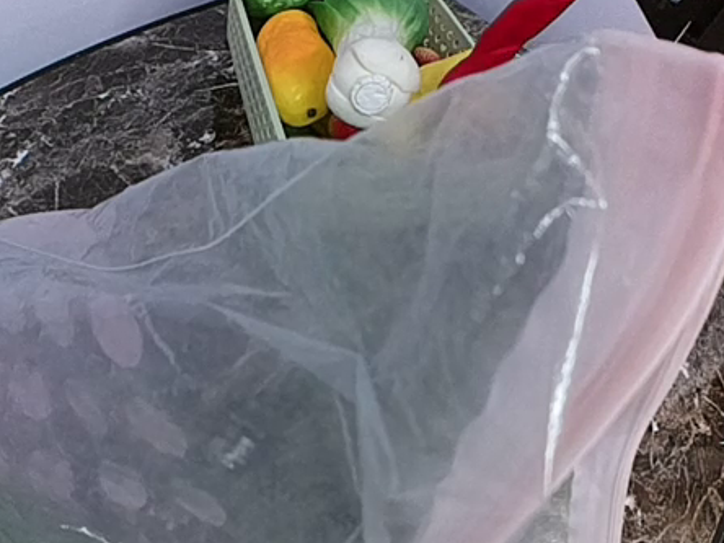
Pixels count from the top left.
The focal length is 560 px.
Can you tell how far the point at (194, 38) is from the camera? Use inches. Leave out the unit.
20.4
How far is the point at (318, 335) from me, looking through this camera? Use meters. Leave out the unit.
0.259
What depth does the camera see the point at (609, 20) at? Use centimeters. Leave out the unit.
63.7
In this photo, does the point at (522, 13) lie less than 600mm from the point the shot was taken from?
yes
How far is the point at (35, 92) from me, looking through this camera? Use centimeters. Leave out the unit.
42.9
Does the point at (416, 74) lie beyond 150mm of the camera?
yes
